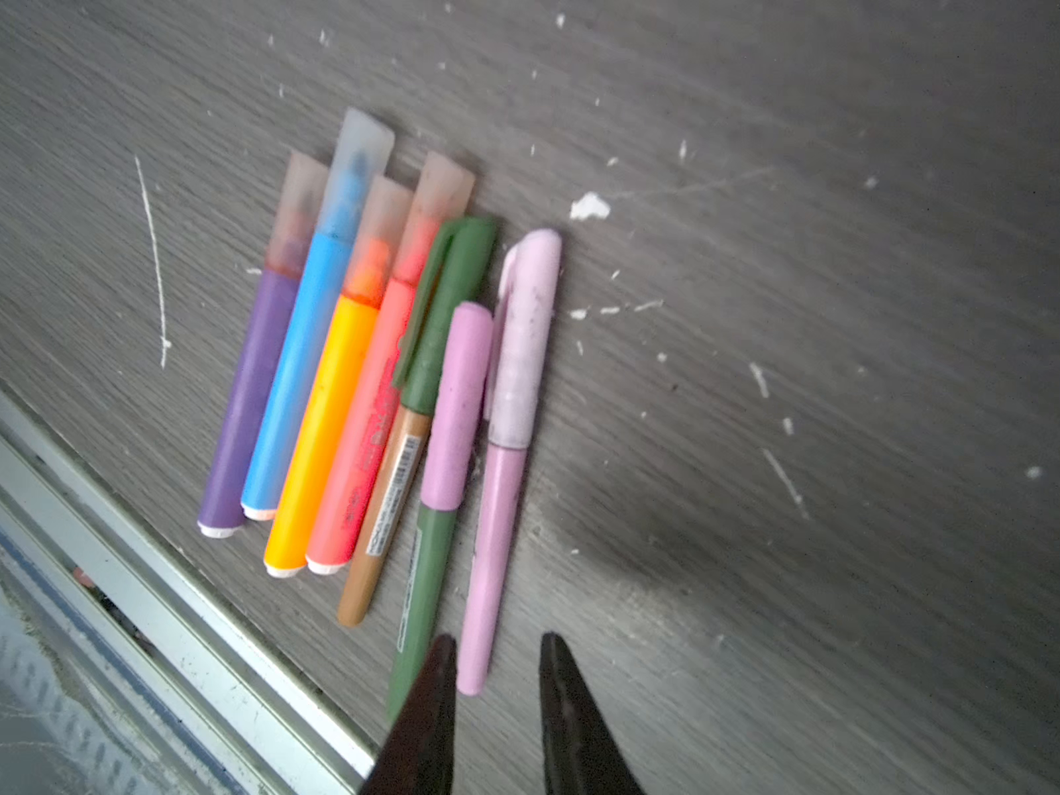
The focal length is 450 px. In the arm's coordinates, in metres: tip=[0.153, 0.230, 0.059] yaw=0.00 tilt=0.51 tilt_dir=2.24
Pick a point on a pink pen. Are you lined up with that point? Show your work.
Pink pen: pixel (499, 537)
Going straight down, the gripper lands at: (562, 563)
Gap right in the image ≈ -0.017 m
Gap up in the image ≈ 0.010 m
Image right, in the arm's axes = (cos(yaw), sin(yaw)) = (cos(0.00), sin(0.00)) = (1.000, 0.000)
Image up, in the arm's axes = (-sin(yaw), cos(yaw)) = (0.000, 1.000)
Move = gap right * image right + gap up * image up = -0.017 * (1.000, 0.000) + 0.010 * (0.000, 1.000) = (-0.017, 0.010) m
New position = tip + move = (0.153, 0.230) + (-0.017, 0.010) = (0.136, 0.240) m
Distance to move = sqrt((-0.017)^2 + 0.010^2) = 0.01972 m
Lined up (within 0.02 m)? 0.01972 < 0.02, so yes
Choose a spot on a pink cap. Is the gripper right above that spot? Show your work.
Pink cap: pixel (458, 406)
Going straight down, the gripper lands at: (562, 563)
Gap right in the image ≈ -0.027 m
Gap up in the image ≈ 0.047 m
Image right, in the arm's axes = (cos(yaw), sin(yaw)) = (cos(0.00), sin(0.00)) = (1.000, 0.000)
Image up, in the arm's axes = (-sin(yaw), cos(yaw)) = (0.000, 1.000)
Move = gap right * image right + gap up * image up = -0.027 * (1.000, 0.000) + 0.047 * (0.000, 1.000) = (-0.027, 0.047) m
New position = tip + move = (0.153, 0.230) + (-0.027, 0.047) = (0.126, 0.277) m
Distance to move = sqrt((-0.027)^2 + 0.047^2) = 0.054 m
Lined up (within 0.02 m)? 0.054 >= 0.02, so no
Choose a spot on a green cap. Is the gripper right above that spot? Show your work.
Green cap: pixel (451, 309)
Going straight down, the gripper lands at: (562, 563)
Gap right in the image ≈ -0.031 m
Gap up in the image ≈ 0.073 m
Image right, in the arm's axes = (cos(yaw), sin(yaw)) = (cos(0.00), sin(0.00)) = (1.000, 0.000)
Image up, in the arm's axes = (-sin(yaw), cos(yaw)) = (0.000, 1.000)
Move = gap right * image right + gap up * image up = -0.031 * (1.000, 0.000) + 0.073 * (0.000, 1.000) = (-0.031, 0.073) m
New position = tip + move = (0.153, 0.230) + (-0.031, 0.073) = (0.122, 0.303) m
Distance to move = sqrt((-0.031)^2 + 0.073^2) = 0.079 m
Lined up (within 0.02 m)? 0.079 >= 0.02, so no
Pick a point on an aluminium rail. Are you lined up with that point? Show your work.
Aluminium rail: pixel (119, 551)
Going straight down, the gripper lands at: (562, 563)
Gap right in the image ≈ -0.204 m
Gap up in the image ≈ -0.022 m, after correcting for the viewing angle (in raw pixels, the point is above the landing spot)
Image right, in the arm's axes = (cos(yaw), sin(yaw)) = (cos(0.00), sin(0.00)) = (1.000, 0.000)
Image up, in the arm's axes = (-sin(yaw), cos(yaw)) = (0.000, 1.000)
Move = gap right * image right + gap up * image up = -0.204 * (1.000, 0.000) + (-0.022) * (0.000, 1.000) = (-0.204, -0.022) m
New position = tip + move = (0.153, 0.230) + (-0.204, -0.022) = (-0.051, 0.208) m
Distance to move = sqrt((-0.204)^2 + (-0.022)^2) = 0.205 m
Lined up (within 0.02 m)? 0.205 >= 0.02, so no
